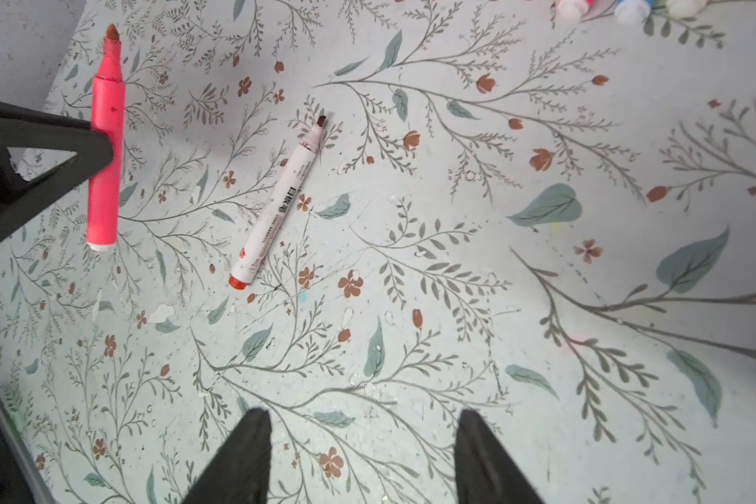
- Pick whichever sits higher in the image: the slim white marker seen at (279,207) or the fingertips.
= the slim white marker seen at (279,207)
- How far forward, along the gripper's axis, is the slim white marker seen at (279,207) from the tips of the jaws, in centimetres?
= 19.3
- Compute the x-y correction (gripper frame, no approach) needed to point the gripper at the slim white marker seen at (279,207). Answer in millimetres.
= 57 left and 40 down
